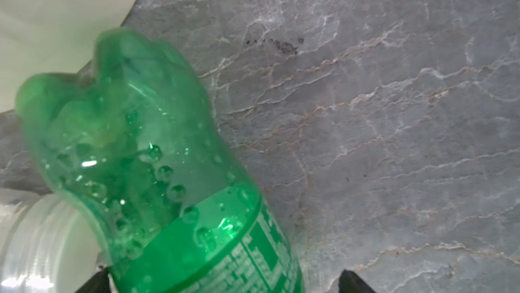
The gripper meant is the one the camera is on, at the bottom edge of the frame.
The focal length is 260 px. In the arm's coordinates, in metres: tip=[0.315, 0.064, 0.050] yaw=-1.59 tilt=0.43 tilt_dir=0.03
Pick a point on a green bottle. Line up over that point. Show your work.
Green bottle: pixel (179, 266)
Where the gripper would land: (221, 286)
Error right in the picture ≈ -0.011 m
Error up in the picture ≈ 0.017 m
Picture right, in the arm's axes = (cos(yaw), sin(yaw)) = (cos(-1.59), sin(-1.59)) = (-0.019, -1.000)
Picture up, in the arm's axes = (-sin(yaw), cos(yaw)) = (1.000, -0.019)
Move = error right × picture right + error up × picture up = -0.011 × (-0.019, -1.000) + 0.017 × (1.000, -0.019) = (0.017, 0.011) m
New position = tip + move = (0.315, 0.064) + (0.017, 0.011) = (0.332, 0.075) m
Length of the move = √(0.017² + 0.011²) = 0.02025 m
Lined up before the move (within 0.02 m)? 0.02025 ≥ 0.02, so no
